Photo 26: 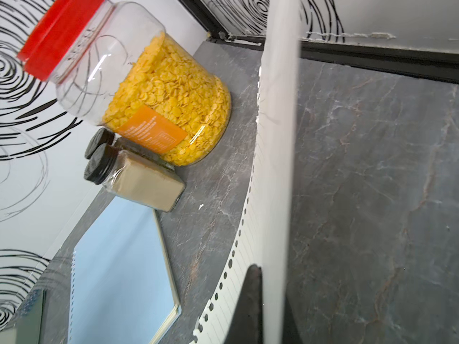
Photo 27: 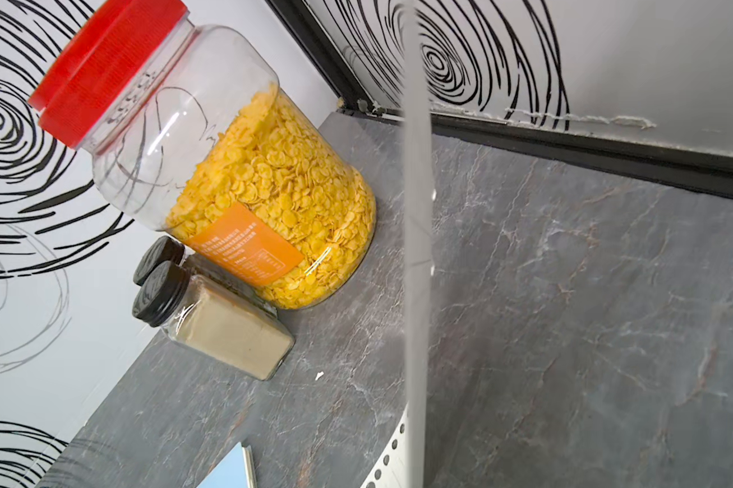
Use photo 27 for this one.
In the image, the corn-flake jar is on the left.
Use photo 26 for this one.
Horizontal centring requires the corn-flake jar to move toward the right.
